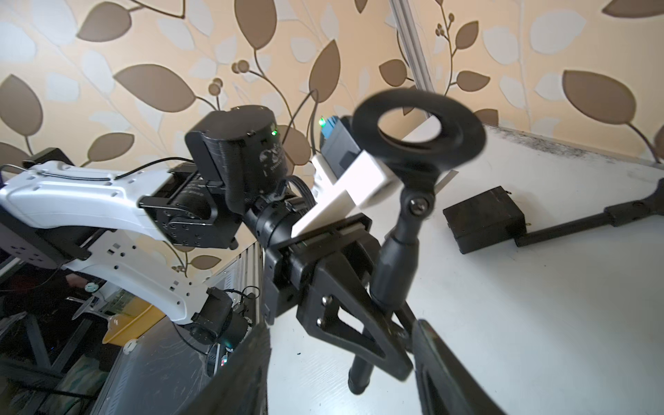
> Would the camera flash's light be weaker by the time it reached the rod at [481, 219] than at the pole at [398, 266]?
Yes.
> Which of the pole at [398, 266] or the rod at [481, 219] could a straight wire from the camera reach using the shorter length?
The pole.
